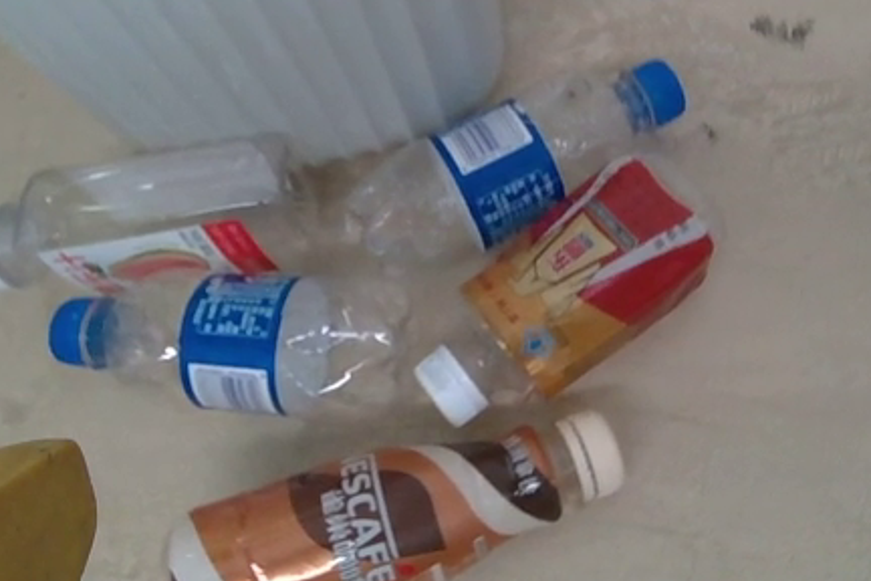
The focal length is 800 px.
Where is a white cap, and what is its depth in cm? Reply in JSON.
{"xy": [589, 436], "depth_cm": 29.6}
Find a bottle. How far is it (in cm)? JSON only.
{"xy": [285, 563], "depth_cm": 26.3}
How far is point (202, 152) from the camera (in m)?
0.359
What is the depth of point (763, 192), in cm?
36.8
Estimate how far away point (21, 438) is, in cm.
36.4
